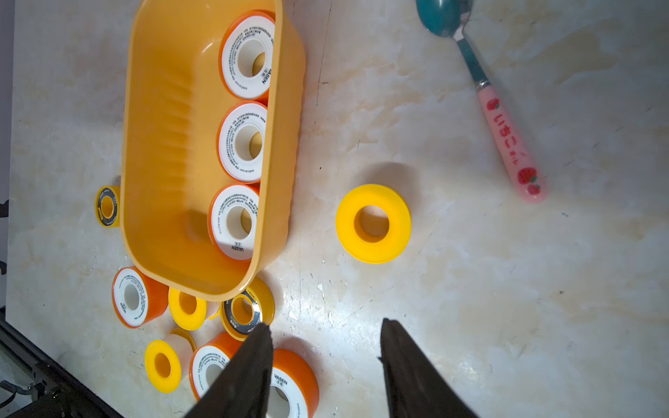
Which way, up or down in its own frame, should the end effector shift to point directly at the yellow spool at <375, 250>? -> down
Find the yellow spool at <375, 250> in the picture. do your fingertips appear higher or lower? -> lower
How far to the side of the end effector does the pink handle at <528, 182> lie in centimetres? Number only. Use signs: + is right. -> 13.4
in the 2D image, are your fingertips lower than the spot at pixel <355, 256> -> yes
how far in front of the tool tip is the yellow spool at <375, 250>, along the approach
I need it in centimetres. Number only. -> 8.5
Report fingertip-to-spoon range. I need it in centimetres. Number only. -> 21.3
